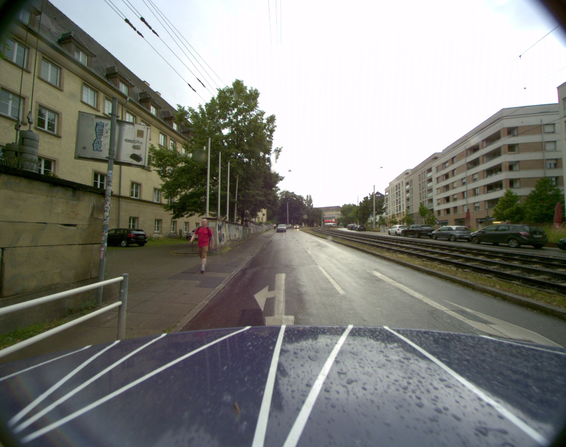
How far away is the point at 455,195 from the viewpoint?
45795 mm

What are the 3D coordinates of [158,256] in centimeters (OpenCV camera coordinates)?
(-695, 172, 1101)

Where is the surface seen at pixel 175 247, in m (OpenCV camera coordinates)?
(-9.27, 1.86, 16.99)

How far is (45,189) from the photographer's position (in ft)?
9.31

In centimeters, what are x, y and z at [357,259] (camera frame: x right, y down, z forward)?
(332, 153, 900)

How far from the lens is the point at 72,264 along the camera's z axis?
3269mm

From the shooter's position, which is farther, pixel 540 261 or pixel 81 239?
pixel 540 261

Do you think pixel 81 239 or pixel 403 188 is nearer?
pixel 81 239

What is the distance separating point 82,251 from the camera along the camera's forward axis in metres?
3.42

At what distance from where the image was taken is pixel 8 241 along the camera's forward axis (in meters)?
2.54

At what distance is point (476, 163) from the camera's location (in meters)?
42.5

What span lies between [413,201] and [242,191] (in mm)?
67117

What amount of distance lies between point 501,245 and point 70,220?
23601 mm

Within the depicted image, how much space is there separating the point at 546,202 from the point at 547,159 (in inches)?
359

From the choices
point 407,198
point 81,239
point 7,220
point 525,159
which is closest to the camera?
point 7,220

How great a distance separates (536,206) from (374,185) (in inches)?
964

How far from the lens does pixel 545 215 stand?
28325mm

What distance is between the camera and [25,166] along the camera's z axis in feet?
10.4

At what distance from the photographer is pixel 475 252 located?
36.7 ft

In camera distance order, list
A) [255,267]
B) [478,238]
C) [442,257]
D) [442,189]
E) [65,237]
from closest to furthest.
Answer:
[65,237] → [255,267] → [442,257] → [478,238] → [442,189]

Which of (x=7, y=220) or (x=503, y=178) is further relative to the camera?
(x=503, y=178)

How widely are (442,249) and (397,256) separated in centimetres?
473

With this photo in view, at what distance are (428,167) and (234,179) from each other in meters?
60.5
